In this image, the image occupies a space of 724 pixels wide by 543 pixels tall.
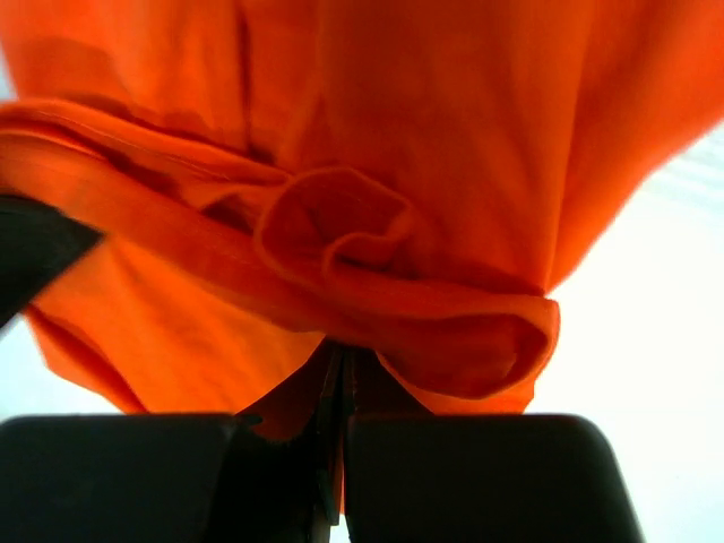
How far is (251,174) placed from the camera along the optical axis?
0.435ft

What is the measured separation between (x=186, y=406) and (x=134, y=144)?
0.110 metres

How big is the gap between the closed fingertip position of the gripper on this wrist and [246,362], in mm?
49

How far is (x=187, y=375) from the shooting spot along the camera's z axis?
182 millimetres

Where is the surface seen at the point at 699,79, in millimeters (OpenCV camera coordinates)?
(65, -38, 86)

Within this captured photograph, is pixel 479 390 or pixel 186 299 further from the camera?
pixel 186 299

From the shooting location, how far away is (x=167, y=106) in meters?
0.132

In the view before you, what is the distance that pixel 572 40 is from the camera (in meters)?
0.086

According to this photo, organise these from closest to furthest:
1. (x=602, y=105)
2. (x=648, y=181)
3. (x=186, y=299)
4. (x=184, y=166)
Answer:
1. (x=602, y=105)
2. (x=648, y=181)
3. (x=184, y=166)
4. (x=186, y=299)

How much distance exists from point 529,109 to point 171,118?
0.335 feet

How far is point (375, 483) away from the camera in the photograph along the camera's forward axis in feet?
0.100

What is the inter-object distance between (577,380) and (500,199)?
0.085 metres

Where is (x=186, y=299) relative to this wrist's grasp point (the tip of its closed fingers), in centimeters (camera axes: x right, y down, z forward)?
(-6.2, -1.0, 1.8)

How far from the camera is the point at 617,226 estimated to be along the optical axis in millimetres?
123

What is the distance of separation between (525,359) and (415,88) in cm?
7.4

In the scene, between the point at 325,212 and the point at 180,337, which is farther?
the point at 180,337

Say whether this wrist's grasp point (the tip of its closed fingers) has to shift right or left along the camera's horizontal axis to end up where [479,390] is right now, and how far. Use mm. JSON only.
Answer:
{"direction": "right", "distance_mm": 37}

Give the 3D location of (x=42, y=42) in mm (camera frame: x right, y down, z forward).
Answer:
(-103, -75, 142)

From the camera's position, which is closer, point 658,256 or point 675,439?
point 658,256

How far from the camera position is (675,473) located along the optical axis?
0.164m

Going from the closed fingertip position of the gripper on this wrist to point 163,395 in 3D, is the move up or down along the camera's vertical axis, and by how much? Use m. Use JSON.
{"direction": "down", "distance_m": 0.033}

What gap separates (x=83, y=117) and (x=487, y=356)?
13.9cm

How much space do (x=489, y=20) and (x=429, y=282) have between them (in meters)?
0.061

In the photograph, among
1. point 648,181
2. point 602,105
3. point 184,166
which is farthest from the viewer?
point 184,166

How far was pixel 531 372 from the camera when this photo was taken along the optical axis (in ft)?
0.388

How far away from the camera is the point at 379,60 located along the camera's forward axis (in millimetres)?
101

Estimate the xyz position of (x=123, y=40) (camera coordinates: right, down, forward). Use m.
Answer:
(-0.068, -0.066, 0.124)
